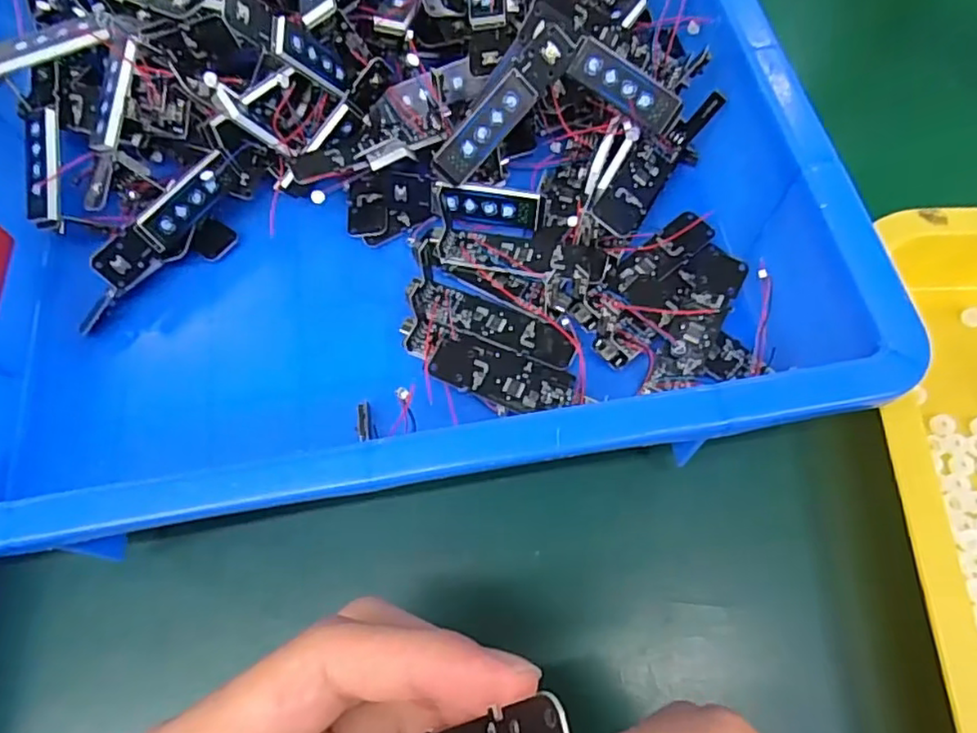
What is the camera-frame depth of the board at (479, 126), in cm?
28.2
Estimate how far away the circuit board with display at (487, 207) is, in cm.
29.6
